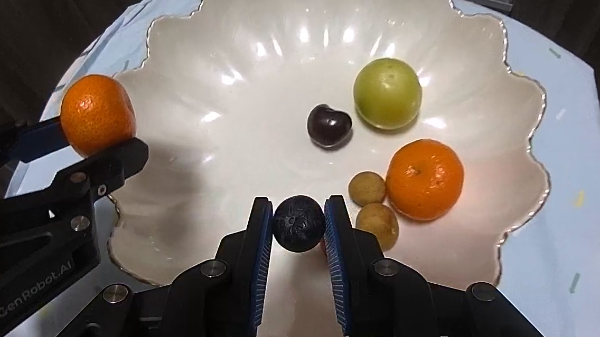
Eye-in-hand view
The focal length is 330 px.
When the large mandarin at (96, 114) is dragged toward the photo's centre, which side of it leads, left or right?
right
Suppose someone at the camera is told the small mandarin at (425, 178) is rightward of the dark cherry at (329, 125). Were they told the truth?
yes
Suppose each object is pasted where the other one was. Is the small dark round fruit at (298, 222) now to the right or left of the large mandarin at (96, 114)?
left
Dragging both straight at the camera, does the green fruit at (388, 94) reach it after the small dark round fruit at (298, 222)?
yes
